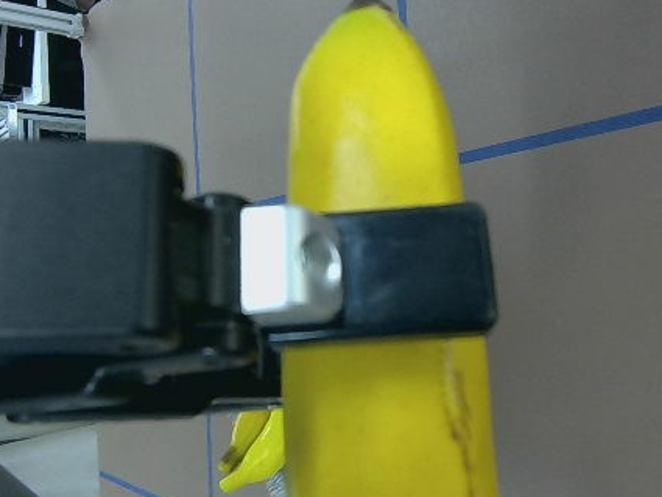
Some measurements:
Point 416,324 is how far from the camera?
11 centimeters
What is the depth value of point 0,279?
8 centimeters
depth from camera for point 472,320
11 centimeters
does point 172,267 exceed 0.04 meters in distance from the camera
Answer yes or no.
yes
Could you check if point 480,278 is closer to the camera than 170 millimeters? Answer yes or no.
yes
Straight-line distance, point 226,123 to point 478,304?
83 centimeters
